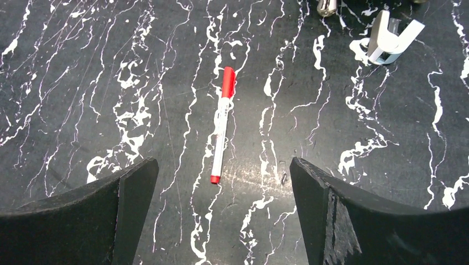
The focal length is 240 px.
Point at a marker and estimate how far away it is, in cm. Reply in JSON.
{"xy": [228, 74], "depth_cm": 29.4}
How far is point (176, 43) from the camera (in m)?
0.324
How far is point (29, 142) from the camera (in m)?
0.293
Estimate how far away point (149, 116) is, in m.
0.294
